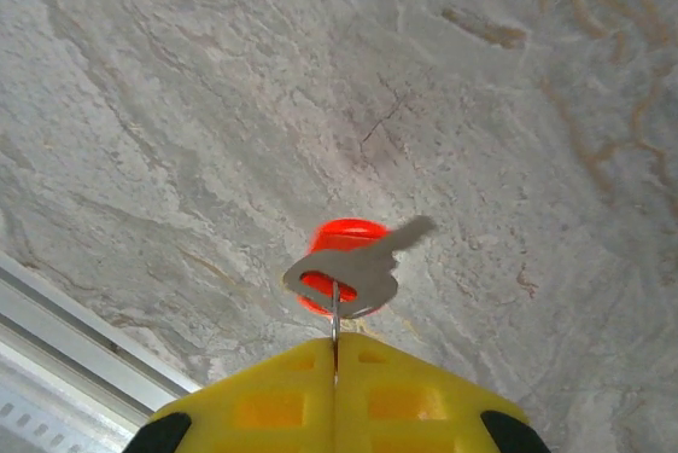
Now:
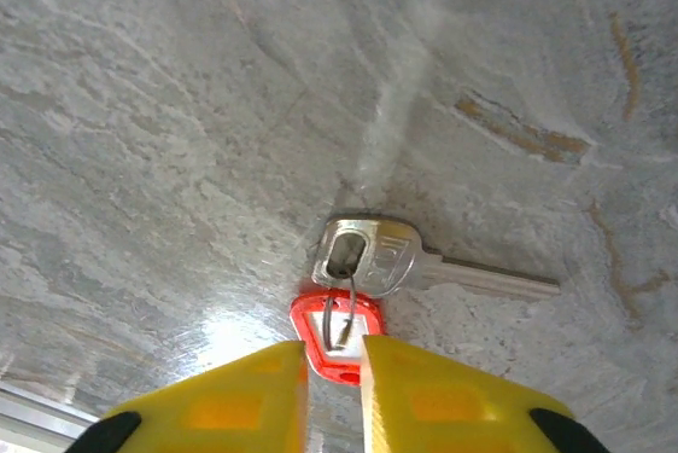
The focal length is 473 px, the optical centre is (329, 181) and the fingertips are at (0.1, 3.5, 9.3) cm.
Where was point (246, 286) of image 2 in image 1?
[319, 187]
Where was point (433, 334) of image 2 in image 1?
[458, 226]
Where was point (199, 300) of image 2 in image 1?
[284, 206]
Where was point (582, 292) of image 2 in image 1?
[558, 166]
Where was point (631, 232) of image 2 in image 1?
[574, 102]
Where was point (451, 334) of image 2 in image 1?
[471, 224]
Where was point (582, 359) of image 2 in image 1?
[579, 245]
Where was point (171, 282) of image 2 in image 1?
[266, 188]
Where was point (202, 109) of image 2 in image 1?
[298, 34]
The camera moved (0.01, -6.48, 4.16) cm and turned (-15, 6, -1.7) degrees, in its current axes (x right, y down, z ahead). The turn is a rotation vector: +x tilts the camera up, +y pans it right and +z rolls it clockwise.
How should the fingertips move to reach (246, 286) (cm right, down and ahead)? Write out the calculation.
Match in image 1: (319, 187)
Lens distortion: small
Corrected for the turn = (319, 187) rotated by (15, -6, 1.7) degrees = (269, 59)
Shift in y = 59 - 286 = -227 px
Pixels from centre = 59 - 181 = -122 px
Depth = (focal length * move down - pixels from centre * move ahead) / shift = (473 * (-6.48) - (-122) * 4.16) / (-227) = (-3065.04 - (-507.52)) / (-227) = -2557.52 / (-227) = 11.3 cm
Right of the camera = (x - centre x) * depth / focal length = (246 - 329) * 11.3 / 473 = -2.0 cm
Down from the camera = (y - centre y) * depth / focal length = (286 - 181) * 11.3 / 473 = 2.5 cm
From the fingertips = (right, down, depth) - fingertips = (-2.0, 2.5, 11.3) - (0.1, 3.5, 9.3) = (-2.1, -1.0, 2.0) cm
Would the fingertips close on that exact spot? no
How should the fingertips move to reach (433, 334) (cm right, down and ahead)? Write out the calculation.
Match in image 1: (458, 226)
Lens distortion: small
Corrected for the turn = (458, 226) rotated by (15, -6, 1.7) degrees = (407, 105)
Shift in y = 105 - 334 = -229 px
Pixels from centre = 105 - 181 = -76 px
Depth = (focal length * move down - pixels from centre * move ahead) / shift = (473 * (-6.48) - (-76) * 4.16) / (-229) = (-3065.04 - (-316.16)) / (-229) = -2748.88 / (-229) = 12.0 cm
Right of the camera = (x - centre x) * depth / focal length = (433 - 329) * 12.0 / 473 = 2.6 cm
Down from the camera = (y - centre y) * depth / focal length = (334 - 181) * 12.0 / 473 = 3.9 cm
From the fingertips = (right, down, depth) - fingertips = (2.6, 3.9, 12.0) - (0.1, 3.5, 9.3) = (2.5, 0.4, 2.7) cm
Would the fingertips close on that exact spot? no
